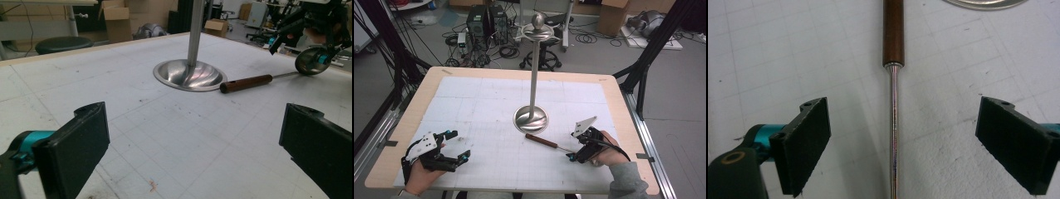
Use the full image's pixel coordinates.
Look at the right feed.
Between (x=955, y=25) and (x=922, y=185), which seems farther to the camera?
(x=955, y=25)

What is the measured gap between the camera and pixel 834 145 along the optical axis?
0.434ft

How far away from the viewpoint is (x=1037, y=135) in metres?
0.061

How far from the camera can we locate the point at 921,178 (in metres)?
0.128

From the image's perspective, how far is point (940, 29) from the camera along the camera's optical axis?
159 millimetres

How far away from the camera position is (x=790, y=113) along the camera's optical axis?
13.9 cm

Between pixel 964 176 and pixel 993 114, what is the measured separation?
0.215 ft

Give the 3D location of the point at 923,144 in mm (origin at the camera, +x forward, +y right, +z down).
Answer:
(134, 30, 34)

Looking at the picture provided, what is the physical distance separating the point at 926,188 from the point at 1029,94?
112mm

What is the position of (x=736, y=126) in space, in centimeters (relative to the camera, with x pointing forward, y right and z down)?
(13.6, -11.2, 2.1)

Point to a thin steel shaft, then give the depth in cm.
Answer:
[893,125], 13.6 cm

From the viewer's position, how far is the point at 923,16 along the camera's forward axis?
0.530 ft

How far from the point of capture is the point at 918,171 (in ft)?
0.423

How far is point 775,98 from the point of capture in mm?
142

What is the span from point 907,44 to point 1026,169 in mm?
119

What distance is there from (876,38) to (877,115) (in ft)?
0.220

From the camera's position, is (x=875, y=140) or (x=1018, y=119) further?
(x=875, y=140)

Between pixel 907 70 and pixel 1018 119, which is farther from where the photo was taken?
pixel 907 70
